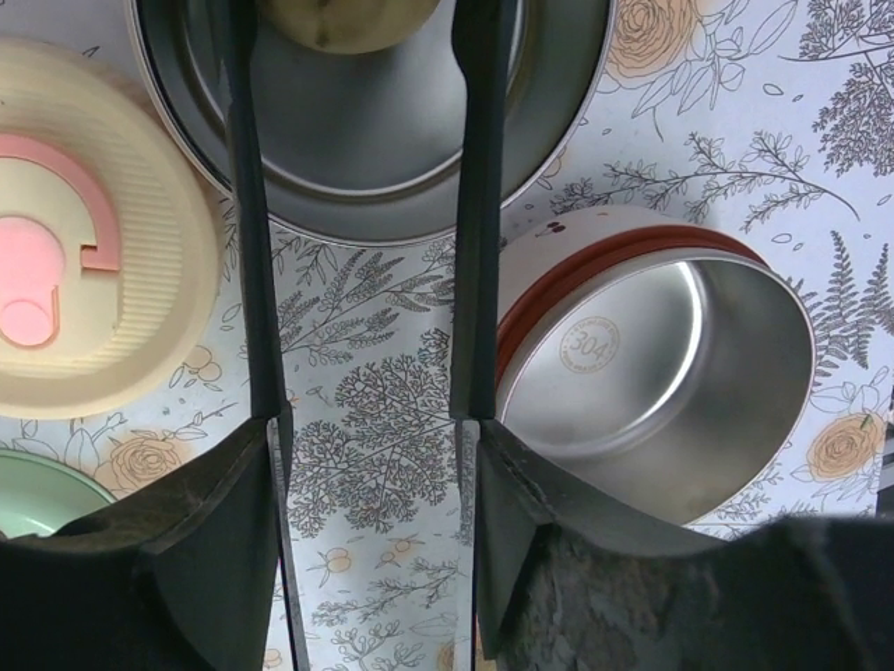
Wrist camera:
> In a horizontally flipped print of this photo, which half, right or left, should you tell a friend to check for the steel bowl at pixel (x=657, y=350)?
Left
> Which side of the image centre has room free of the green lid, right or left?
Right
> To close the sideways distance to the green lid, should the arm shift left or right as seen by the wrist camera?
Left
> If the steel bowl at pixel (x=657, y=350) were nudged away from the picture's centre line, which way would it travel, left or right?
Right
